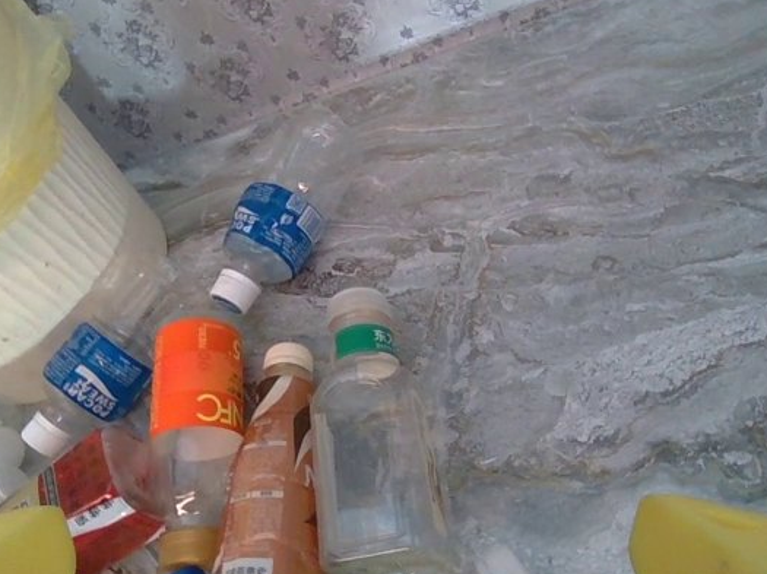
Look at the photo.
Which side of the bottle at (279, 213) is its far side from the gripper, right or left, as the camera sees it?
left

After giving the photo a quarter turn to the left, is the gripper below or above the bottle at (279, 213)?
above

If you stood behind the camera looking the way it points, which hand would be on the side of the white cap at (234, 289): right or left?
left

Would at least one of these be false in the camera view: 'the white cap at (234, 289) is right of the gripper', 'the gripper is left of the white cap at (234, 289)'?
yes

